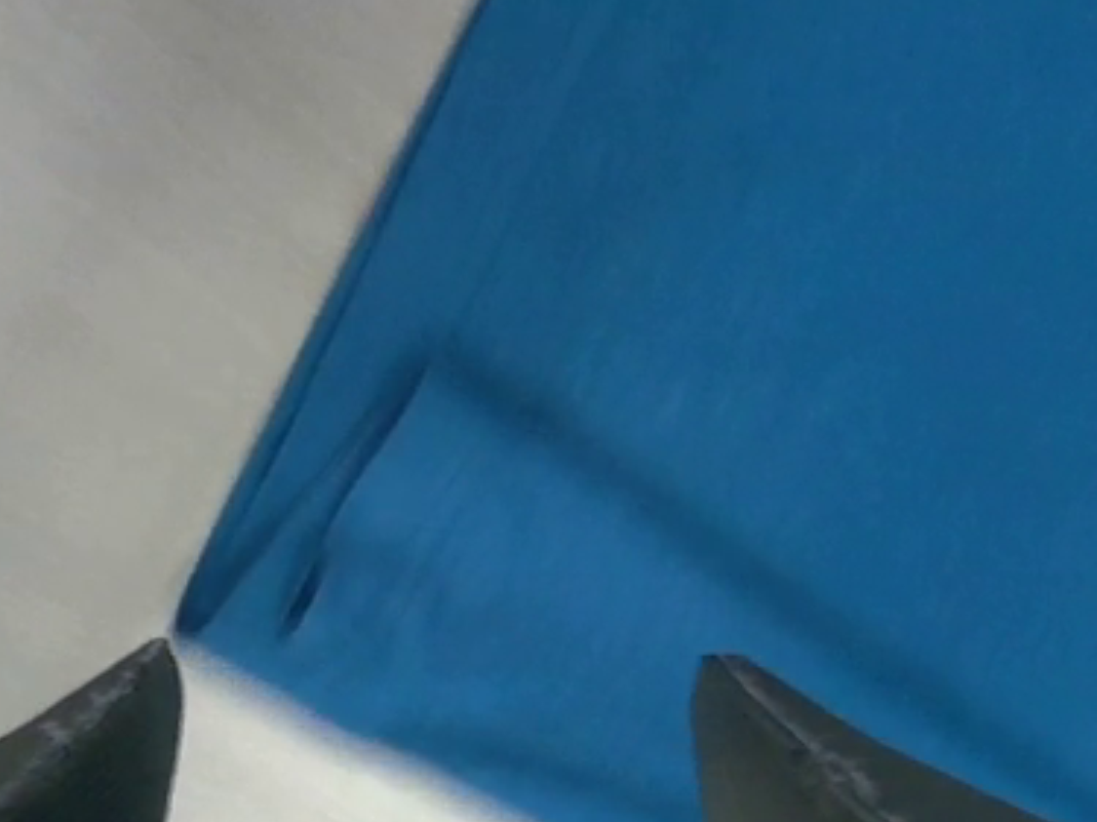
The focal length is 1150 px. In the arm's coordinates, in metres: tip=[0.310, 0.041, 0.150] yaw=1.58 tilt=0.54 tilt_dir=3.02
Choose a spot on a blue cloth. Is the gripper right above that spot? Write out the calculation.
Blue cloth: at (867, 291)
Where the gripper would land: (406, 428)
Error right in the image ≈ 0.110 m
Error up in the image ≈ 0.031 m
Image right, in the arm's axes = (cos(yaw), sin(yaw)) = (cos(1.58), sin(1.58)) = (-0.009, 1.000)
Image up, in the arm's axes = (-sin(yaw), cos(yaw)) = (-1.000, -0.009)
Move = error right × image right + error up × image up = 0.110 × (-0.009, 1.000) + 0.031 × (-1.000, -0.009) = (-0.032, 0.110) m
Goal = tip + move = (0.310, 0.041) + (-0.032, 0.110) = (0.278, 0.151) m
Distance to move = √((-0.032)² + 0.110²) = 0.115 m
Lined up (within 0.02 m)? 0.115 ≥ 0.02, so no
